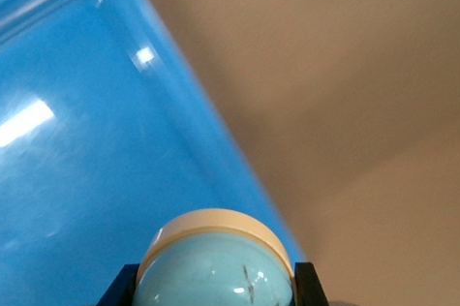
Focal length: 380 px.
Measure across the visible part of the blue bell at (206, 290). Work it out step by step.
Actual size ≈ 5.5 cm
Opposite edges: (135, 290), (294, 290)
Apparent size = 294 − 135 = 159 px
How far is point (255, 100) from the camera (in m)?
0.244
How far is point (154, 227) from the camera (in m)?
0.255
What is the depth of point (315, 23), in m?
0.236
